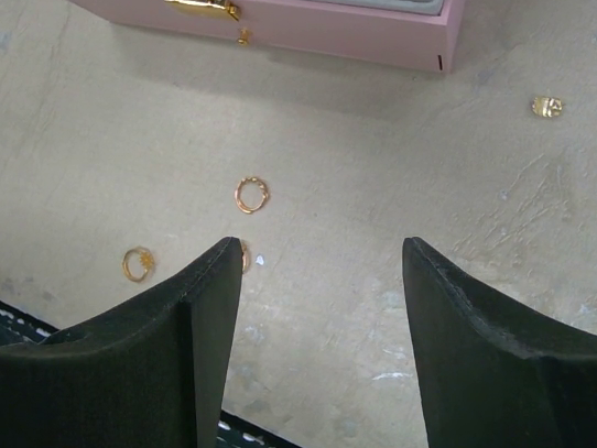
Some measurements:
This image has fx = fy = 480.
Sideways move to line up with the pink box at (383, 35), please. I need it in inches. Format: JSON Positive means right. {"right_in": 1.1}
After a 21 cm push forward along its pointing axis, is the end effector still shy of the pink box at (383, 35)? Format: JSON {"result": false}
